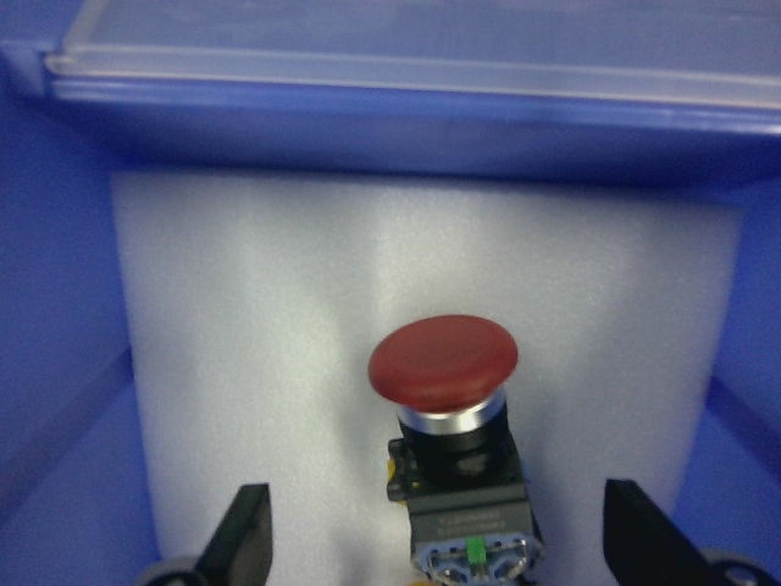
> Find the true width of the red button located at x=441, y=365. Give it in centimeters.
3.9
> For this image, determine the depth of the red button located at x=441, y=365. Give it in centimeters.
14.7
